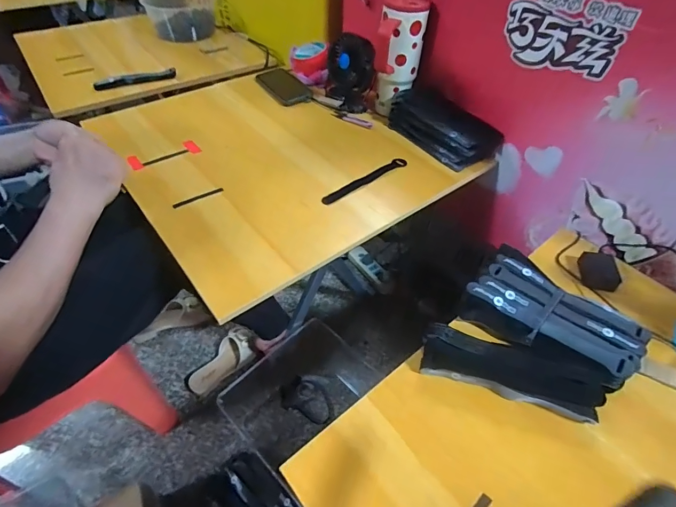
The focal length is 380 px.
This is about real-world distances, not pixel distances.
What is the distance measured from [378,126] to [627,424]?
68.3 cm

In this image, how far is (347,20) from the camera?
1.036m

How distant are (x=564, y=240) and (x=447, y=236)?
47.6 cm

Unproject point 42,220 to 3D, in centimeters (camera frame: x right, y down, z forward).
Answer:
(-36.7, -4.1, 47.1)

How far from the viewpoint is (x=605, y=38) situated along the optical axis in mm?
583

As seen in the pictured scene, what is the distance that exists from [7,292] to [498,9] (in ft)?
2.854

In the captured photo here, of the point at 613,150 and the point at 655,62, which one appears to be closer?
the point at 655,62

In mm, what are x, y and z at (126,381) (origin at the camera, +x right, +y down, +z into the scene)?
(-410, 247, 734)

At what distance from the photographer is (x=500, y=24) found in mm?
702

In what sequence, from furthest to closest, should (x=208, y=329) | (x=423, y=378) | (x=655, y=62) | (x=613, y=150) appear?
1. (x=208, y=329)
2. (x=613, y=150)
3. (x=655, y=62)
4. (x=423, y=378)

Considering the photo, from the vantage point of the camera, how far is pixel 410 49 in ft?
2.630

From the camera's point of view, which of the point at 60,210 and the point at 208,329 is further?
the point at 208,329

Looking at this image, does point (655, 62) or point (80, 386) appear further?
point (80, 386)

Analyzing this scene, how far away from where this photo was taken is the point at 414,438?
43.8cm

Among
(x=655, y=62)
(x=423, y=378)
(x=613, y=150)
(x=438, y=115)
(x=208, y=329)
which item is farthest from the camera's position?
(x=208, y=329)

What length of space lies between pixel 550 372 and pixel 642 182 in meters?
0.371

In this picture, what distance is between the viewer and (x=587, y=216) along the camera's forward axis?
69.3 centimetres

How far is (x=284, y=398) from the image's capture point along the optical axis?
95.2cm

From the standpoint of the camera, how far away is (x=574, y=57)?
624 mm

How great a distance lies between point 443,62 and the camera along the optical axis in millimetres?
803

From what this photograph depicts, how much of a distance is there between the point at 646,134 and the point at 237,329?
3.101 ft

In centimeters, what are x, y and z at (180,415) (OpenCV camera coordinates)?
(-37.7, 38.7, 90.6)

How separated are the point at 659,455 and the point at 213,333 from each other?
0.959 meters
